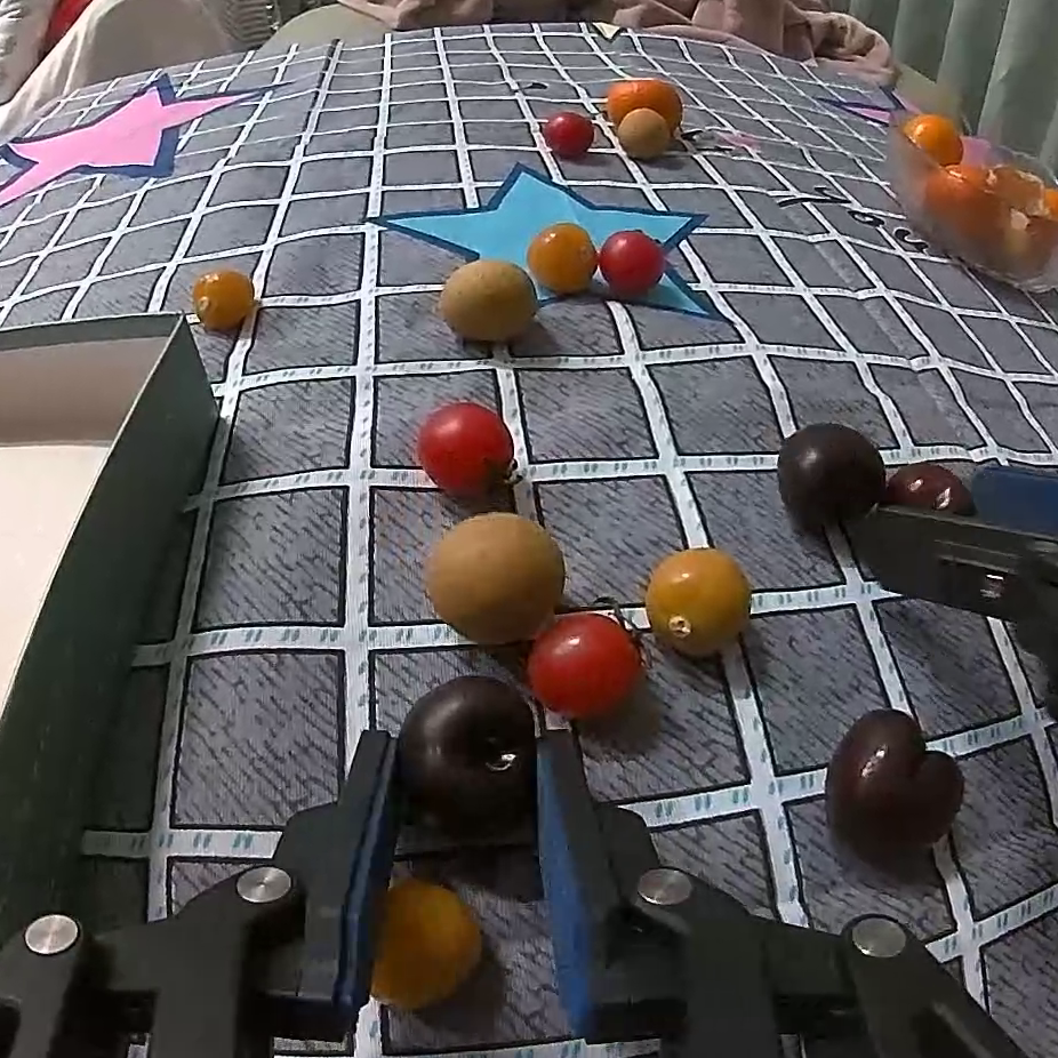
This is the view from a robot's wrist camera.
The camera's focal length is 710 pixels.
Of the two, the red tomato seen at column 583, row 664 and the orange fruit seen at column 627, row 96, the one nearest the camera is the red tomato.
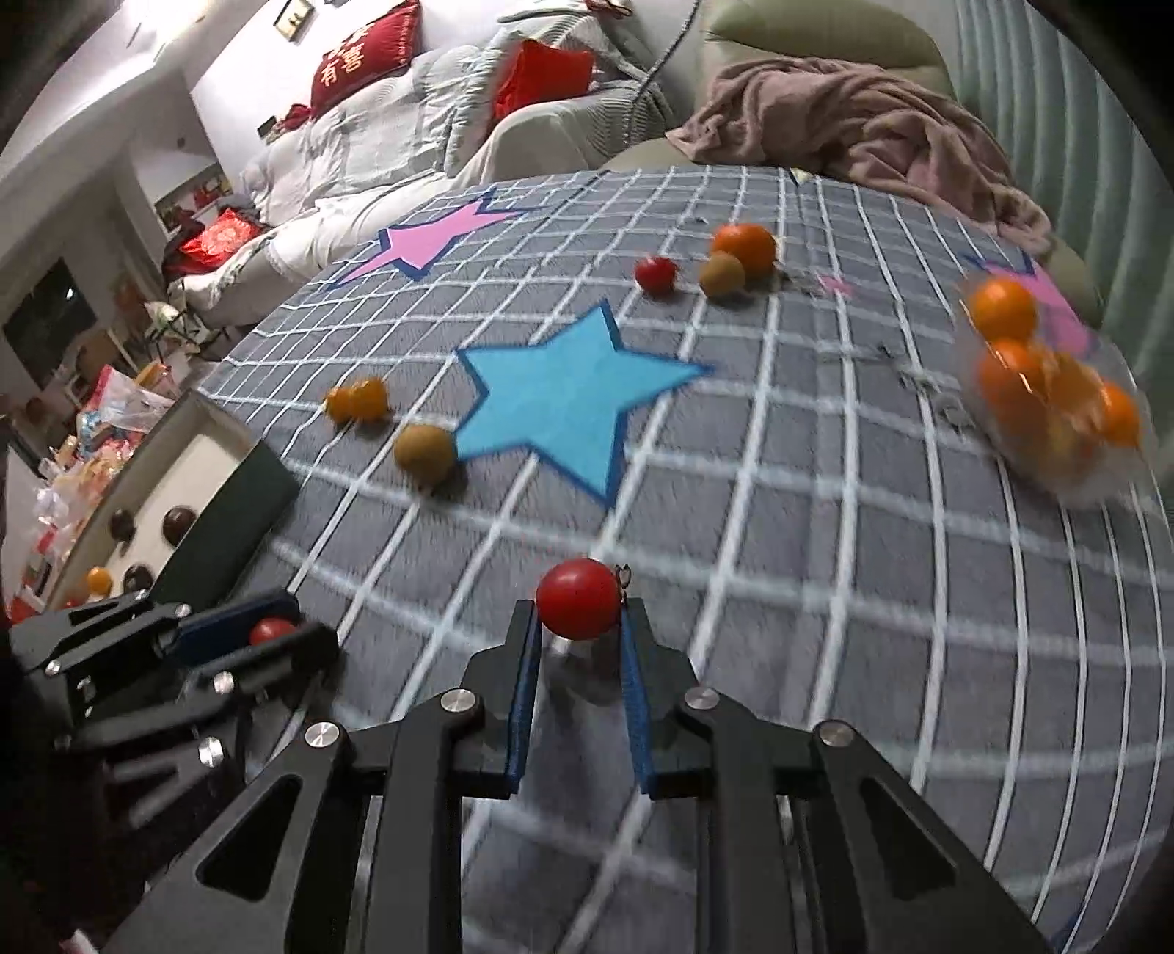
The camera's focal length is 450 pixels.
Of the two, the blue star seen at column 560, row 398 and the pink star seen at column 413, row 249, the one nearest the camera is the blue star.
